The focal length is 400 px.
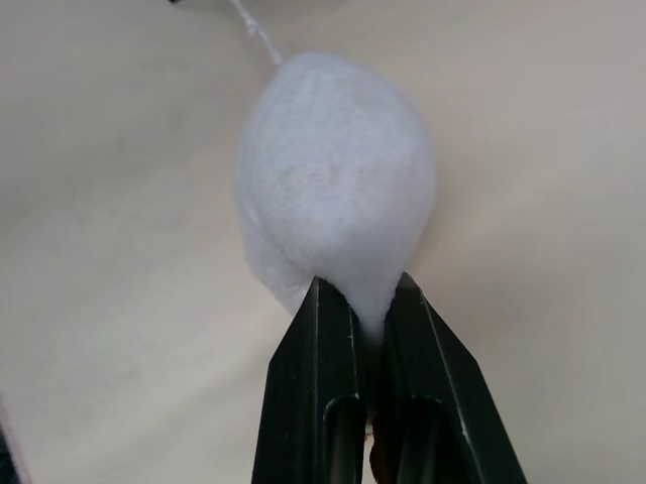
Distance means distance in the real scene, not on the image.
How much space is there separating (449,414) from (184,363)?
0.091 m

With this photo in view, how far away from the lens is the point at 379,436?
6.9 cm

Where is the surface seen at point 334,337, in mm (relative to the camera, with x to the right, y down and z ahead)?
(2, 16, 66)

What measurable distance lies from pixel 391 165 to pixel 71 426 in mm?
127

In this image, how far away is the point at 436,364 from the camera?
6.4cm

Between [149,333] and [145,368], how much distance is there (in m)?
0.011

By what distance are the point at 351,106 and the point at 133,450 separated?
0.388 feet

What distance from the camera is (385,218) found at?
7.1 centimetres

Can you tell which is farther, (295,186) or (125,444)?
(125,444)

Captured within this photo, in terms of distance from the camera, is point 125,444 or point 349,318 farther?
point 125,444

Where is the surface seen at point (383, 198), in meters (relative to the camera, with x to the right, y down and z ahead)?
(0.011, -0.007, 0.072)

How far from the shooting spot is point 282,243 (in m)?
0.081

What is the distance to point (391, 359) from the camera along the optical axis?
6.6cm

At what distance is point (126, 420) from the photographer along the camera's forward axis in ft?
0.400

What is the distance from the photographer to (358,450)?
6.3 cm

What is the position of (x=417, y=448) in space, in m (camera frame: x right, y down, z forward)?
(0.015, 0.033, 0.062)

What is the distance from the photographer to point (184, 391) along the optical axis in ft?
0.397

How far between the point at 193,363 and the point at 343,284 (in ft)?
0.245

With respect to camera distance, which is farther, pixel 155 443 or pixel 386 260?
pixel 155 443

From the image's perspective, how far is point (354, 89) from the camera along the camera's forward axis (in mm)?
84

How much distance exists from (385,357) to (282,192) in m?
0.035
